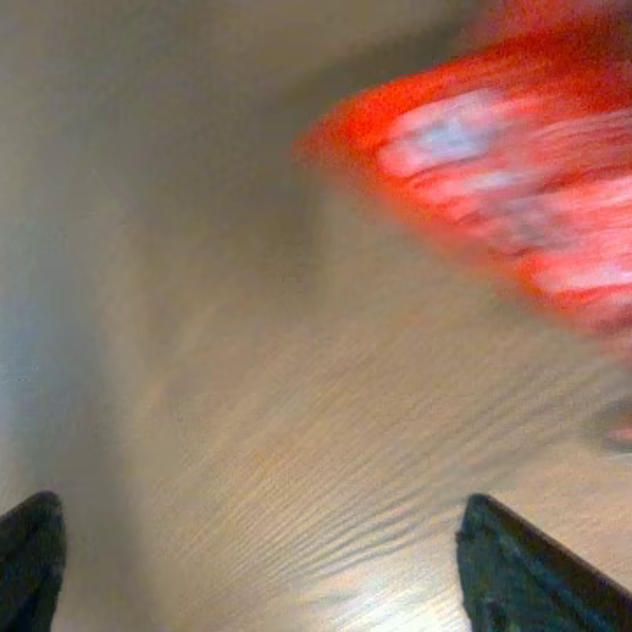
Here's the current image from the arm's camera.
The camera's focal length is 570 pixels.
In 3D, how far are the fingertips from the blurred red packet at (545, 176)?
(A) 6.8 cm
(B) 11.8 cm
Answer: (B)
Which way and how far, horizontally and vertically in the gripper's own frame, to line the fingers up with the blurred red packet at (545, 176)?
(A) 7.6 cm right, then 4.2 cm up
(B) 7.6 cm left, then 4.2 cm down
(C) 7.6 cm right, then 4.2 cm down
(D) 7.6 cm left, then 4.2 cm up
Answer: (A)
